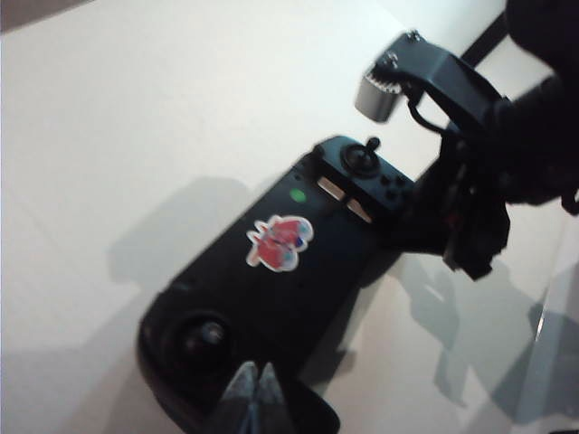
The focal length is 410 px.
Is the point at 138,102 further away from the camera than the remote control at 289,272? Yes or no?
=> yes
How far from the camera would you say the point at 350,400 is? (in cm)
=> 25.3
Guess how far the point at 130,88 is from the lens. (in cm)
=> 29.6
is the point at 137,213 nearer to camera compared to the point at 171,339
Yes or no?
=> no
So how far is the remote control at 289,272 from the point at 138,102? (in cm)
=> 16.6
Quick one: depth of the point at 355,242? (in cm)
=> 26.8
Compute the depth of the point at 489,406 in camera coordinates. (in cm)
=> 29.1
